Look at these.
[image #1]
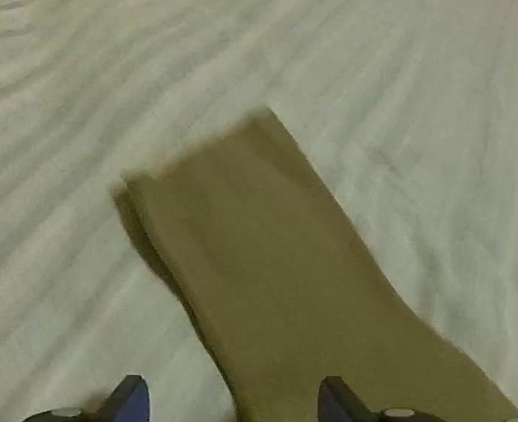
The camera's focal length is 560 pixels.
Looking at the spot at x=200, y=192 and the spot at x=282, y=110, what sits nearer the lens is the spot at x=200, y=192.
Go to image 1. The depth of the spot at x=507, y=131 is 380mm.
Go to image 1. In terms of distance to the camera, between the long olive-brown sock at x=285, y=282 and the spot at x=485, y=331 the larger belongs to the spot at x=485, y=331.
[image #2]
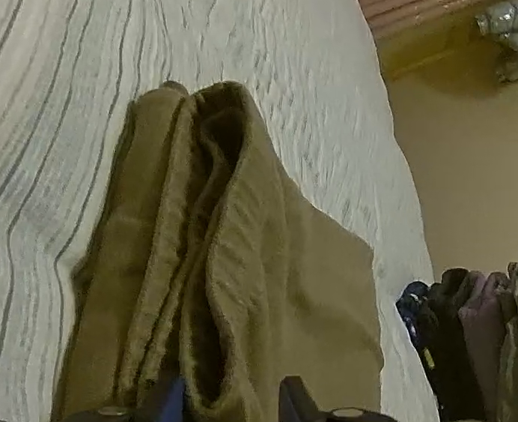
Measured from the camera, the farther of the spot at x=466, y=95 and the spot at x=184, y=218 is the spot at x=466, y=95.
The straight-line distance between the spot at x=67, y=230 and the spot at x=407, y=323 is 695mm.
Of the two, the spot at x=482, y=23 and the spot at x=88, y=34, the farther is the spot at x=482, y=23.
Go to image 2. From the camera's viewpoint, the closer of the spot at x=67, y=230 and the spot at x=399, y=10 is the spot at x=67, y=230.
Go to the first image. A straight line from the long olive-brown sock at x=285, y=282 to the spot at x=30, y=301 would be 90mm long.
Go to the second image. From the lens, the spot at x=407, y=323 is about 791mm away.
